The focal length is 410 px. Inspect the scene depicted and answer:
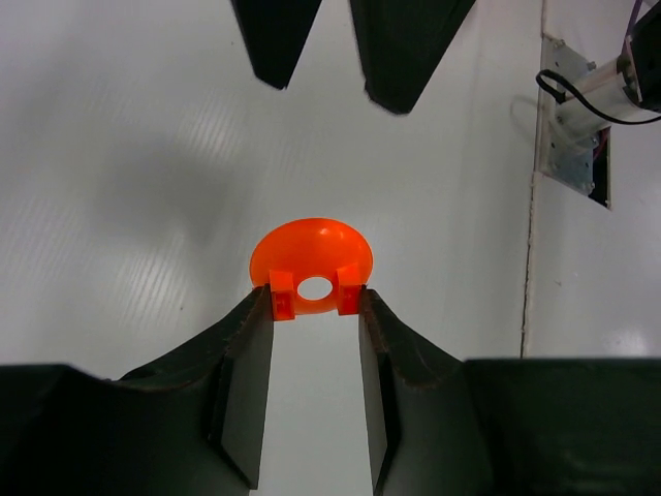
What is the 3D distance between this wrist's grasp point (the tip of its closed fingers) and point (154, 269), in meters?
0.170

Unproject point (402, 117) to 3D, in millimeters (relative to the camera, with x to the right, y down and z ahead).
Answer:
(66, -128, 393)

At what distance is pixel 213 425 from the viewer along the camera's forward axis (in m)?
0.072

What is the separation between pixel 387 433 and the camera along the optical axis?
74 mm

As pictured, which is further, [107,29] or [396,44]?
[107,29]

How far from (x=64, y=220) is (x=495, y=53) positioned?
1.552ft

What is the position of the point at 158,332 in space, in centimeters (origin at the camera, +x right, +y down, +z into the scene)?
(-11.6, 5.5, 26.7)

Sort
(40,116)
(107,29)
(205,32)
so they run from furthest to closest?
(205,32) → (107,29) → (40,116)

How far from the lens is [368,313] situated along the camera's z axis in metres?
0.117

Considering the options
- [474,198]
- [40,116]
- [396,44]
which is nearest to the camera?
[396,44]

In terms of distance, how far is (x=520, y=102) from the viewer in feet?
1.559

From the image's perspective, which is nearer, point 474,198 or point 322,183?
point 322,183

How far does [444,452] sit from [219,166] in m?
0.289

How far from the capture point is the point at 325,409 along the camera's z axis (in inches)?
11.94

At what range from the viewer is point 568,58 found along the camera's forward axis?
1.729ft

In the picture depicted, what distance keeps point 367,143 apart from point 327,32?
11.2 centimetres

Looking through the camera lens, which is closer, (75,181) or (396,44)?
(396,44)

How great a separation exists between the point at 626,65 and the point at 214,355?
507 millimetres

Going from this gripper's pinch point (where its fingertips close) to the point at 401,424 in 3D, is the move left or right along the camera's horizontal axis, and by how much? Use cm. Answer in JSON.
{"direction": "right", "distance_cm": 1.7}

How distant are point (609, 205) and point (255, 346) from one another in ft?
1.770

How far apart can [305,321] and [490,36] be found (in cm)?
40.6

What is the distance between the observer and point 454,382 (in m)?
0.040

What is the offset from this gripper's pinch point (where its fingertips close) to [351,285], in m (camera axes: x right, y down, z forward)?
(0.013, -0.005, -0.005)

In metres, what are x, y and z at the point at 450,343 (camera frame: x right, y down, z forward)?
(0.104, 0.085, 0.362)

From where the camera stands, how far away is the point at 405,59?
9.2 cm

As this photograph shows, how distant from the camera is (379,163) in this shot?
0.370 meters

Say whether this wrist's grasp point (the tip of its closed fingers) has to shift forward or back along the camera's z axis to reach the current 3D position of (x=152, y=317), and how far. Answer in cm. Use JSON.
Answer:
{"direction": "forward", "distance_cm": 11.8}
